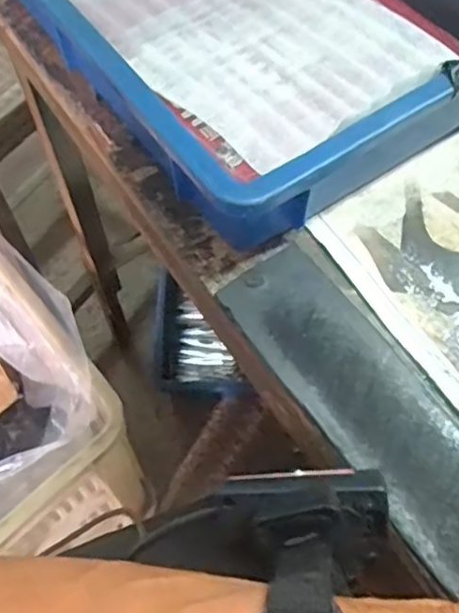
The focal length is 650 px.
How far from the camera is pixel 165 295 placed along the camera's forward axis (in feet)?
3.336

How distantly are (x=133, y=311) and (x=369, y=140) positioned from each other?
81.1 cm

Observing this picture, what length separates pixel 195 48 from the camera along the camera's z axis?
47.1 cm

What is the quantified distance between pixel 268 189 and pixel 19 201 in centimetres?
86.1

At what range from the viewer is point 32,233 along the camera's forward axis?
1165 millimetres

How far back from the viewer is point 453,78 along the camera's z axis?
354 mm

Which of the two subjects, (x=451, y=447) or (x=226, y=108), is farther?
(x=226, y=108)

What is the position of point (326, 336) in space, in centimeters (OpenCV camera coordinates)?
(5.2, 1.6, 35.0)

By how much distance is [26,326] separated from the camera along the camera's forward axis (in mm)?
735

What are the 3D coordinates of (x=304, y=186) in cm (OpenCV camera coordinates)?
(3.9, -6.3, 33.3)

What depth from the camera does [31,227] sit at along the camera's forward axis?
1.149m

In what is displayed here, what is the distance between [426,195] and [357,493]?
0.714 feet

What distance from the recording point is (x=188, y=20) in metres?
0.484

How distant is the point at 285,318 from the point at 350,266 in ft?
0.199

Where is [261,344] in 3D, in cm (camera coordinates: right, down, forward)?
(1.7, 1.9, 34.9)

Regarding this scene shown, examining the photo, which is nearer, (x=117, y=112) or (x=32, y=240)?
(x=117, y=112)

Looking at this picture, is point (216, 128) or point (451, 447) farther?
point (216, 128)

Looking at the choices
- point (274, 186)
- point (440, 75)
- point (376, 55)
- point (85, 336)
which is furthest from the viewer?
point (85, 336)

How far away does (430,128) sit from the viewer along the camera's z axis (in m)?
0.402

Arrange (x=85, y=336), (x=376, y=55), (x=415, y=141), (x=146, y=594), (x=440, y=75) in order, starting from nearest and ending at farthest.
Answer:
(x=146, y=594) → (x=440, y=75) → (x=415, y=141) → (x=376, y=55) → (x=85, y=336)

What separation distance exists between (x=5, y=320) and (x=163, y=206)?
425 mm

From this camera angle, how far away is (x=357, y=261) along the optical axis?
0.388 meters

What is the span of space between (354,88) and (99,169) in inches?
30.83
